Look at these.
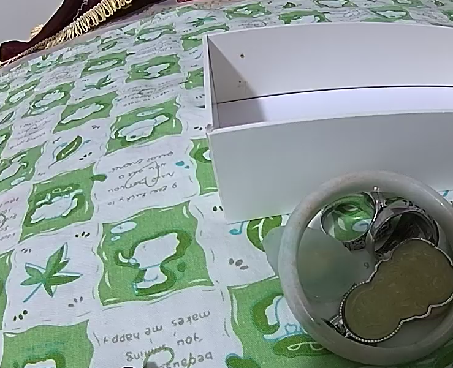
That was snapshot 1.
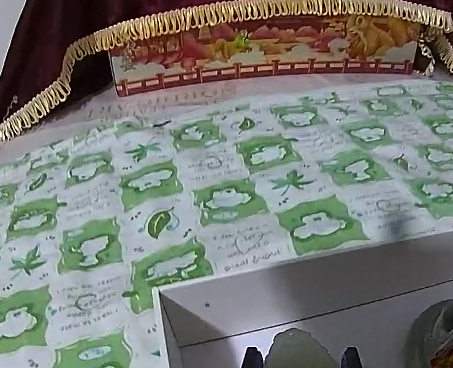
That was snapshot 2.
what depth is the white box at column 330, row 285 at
15.5 centimetres
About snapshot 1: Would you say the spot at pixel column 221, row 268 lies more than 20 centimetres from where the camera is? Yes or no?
no
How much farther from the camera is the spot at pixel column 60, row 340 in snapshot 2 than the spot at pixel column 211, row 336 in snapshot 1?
5.3 centimetres
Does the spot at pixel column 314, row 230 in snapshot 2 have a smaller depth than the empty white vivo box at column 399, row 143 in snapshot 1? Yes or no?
no
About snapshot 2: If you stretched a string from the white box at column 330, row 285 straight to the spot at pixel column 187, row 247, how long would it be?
9.1 centimetres
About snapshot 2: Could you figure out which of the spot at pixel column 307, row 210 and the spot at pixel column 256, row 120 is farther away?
the spot at pixel column 256, row 120
